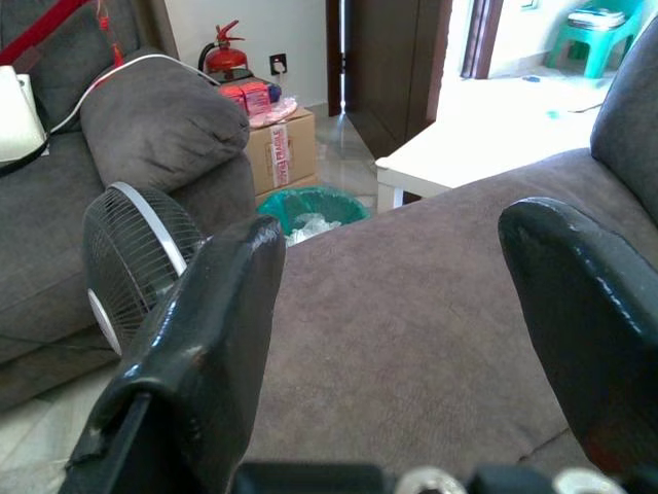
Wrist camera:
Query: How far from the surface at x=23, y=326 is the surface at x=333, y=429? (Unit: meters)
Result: 0.655 meters or so.
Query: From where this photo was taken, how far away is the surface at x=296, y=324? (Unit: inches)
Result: Depth: 12.6 inches.
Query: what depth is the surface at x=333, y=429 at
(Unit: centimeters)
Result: 27.9 centimeters or so.
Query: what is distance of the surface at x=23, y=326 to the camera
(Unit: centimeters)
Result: Its depth is about 68.7 centimeters.
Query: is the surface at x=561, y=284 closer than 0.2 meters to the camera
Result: Yes.
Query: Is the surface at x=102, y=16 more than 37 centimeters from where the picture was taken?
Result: Yes.
